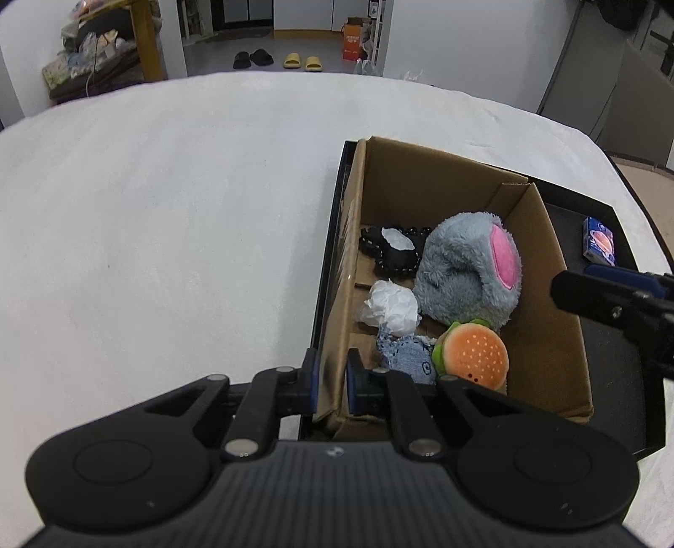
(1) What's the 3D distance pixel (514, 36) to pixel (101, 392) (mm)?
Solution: Around 1662 mm, point to point.
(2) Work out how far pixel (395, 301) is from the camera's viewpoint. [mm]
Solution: Pixel (395, 301) sits about 199 mm away.
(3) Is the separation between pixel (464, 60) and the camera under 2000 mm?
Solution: Yes
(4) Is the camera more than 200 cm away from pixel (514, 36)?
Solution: No
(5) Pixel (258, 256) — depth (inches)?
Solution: Roughly 10.3 in from the viewpoint.
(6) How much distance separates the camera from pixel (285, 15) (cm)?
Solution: I'd estimate 169.1 cm.
